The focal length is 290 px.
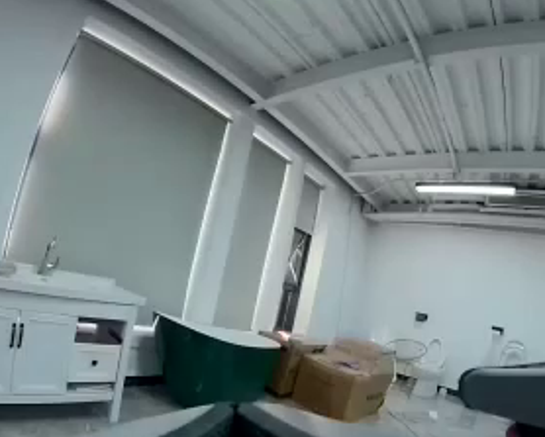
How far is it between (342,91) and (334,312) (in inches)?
104.58

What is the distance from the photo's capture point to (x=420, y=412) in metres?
2.459

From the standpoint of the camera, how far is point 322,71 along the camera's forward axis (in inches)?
89.16

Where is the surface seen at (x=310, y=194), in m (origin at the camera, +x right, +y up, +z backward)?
(0.476, 0.296, -3.735)

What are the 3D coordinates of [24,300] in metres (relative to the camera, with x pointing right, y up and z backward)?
(-1.082, -0.328, -0.997)

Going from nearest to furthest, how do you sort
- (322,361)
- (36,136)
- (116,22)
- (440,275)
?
(36,136)
(116,22)
(322,361)
(440,275)

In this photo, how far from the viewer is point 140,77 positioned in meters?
2.038

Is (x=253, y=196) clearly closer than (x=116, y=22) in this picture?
No

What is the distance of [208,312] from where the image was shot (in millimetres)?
2346

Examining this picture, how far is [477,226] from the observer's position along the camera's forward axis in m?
3.782

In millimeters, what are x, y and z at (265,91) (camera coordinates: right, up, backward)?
(-43, 1120, -2568)

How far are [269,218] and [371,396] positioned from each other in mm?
1943

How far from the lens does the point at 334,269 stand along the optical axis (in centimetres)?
375.3

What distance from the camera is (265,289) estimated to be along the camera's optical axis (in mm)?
2972

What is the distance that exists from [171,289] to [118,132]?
1251mm

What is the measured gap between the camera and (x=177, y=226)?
89.34 inches

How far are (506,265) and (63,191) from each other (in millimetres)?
4809

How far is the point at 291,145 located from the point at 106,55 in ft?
6.375

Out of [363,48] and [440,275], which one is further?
[440,275]

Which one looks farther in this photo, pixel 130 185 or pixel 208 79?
pixel 208 79

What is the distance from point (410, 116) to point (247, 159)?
60.05 inches

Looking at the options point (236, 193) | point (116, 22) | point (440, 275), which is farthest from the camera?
point (440, 275)

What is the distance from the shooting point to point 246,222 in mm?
2818
